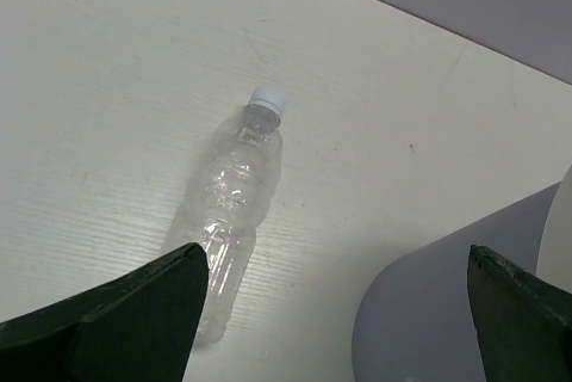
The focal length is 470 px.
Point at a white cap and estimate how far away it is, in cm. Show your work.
Position in the image: (269, 97)
Edge pixels: (254, 92), (285, 105)
Apparent size = sqrt((285 - 254)^2 + (105 - 92)^2) = 34 px
True size: about 2.8 cm
Distance = focal length * true size / apparent size = 470 * 2.8 / 34 = 38.7 cm
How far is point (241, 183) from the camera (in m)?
0.366
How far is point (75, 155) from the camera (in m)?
0.360
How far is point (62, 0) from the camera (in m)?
0.386
